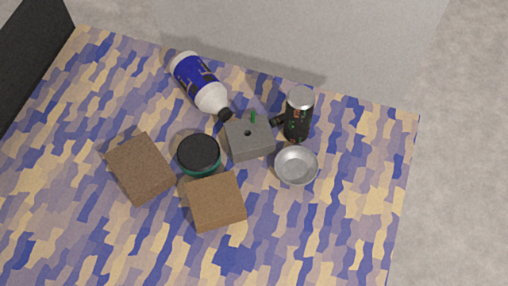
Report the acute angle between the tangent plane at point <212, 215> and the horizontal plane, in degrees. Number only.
0
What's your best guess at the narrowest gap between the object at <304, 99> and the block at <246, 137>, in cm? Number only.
2.8
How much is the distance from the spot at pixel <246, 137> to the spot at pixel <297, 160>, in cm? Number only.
11.1
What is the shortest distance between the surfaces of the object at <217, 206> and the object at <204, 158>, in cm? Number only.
1.8
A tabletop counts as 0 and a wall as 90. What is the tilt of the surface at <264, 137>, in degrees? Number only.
0
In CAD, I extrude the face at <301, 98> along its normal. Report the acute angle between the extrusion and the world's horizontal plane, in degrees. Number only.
90
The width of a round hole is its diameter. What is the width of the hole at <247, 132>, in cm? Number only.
1.5
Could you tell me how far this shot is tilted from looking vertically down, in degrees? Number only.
29
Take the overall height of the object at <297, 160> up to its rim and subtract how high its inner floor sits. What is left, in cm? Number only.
2.3
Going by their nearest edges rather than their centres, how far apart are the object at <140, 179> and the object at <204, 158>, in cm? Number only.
1.9
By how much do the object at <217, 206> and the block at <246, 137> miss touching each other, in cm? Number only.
3.2
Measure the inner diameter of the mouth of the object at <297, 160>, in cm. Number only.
8.3
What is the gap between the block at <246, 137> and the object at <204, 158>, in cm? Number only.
1.9
